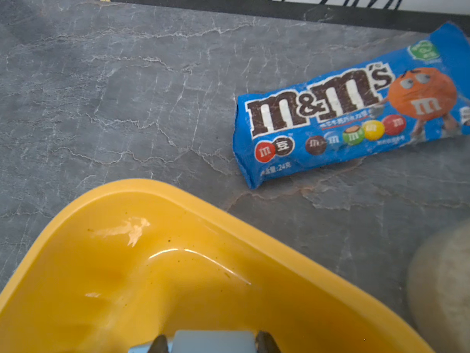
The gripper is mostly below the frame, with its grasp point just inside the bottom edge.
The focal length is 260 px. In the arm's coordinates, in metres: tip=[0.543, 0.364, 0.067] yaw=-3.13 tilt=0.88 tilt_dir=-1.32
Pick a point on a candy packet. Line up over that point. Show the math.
Candy packet: at (366, 104)
Going straight down, the gripper lands at: (212, 346)
Offset right in the image ≈ 0.079 m
Offset up in the image ≈ 0.112 m
Image right, in the arm's axes = (cos(yaw), sin(yaw)) = (cos(-3.13), sin(-3.13)) = (-1.000, -0.012)
Image up, in the arm's axes = (-sin(yaw), cos(yaw)) = (0.012, -1.000)
Move = offset right × image right + offset up × image up = 0.079 × (-1.000, -0.012) + 0.112 × (0.012, -1.000) = (-0.078, -0.113) m
Target = tip + move = (0.543, 0.364) + (-0.078, -0.113) = (0.465, 0.251) m
Distance to move = √((-0.078)² + (-0.113)²) = 0.137 m
Already lined up (within 0.02 m)? 0.137 ≥ 0.02, so no
